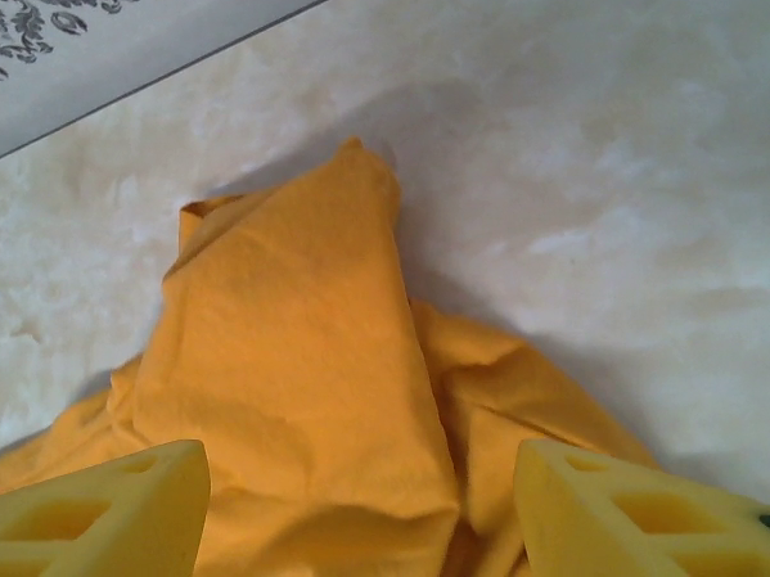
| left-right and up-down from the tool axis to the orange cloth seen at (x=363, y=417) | Right 1 mm and down 43 mm |
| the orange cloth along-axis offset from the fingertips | 62 mm |
